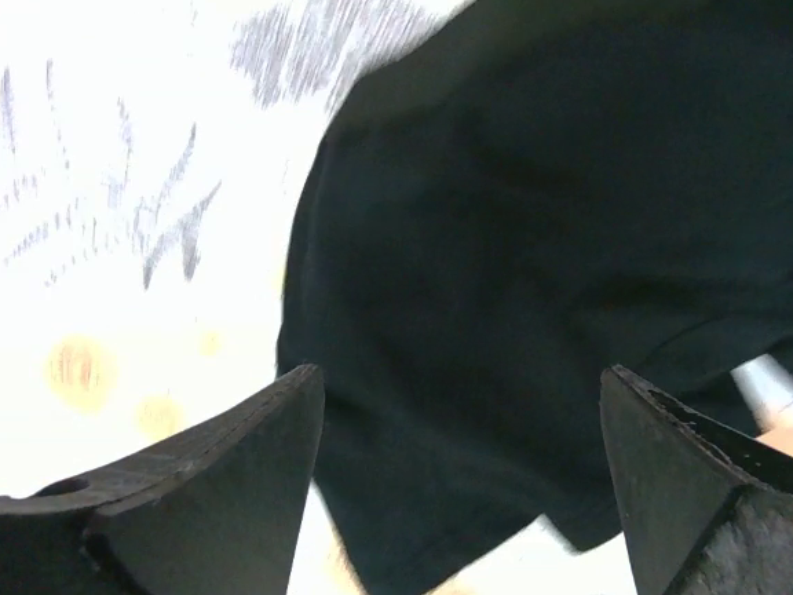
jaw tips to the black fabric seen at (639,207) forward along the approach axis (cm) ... 10.2
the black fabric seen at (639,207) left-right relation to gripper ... right
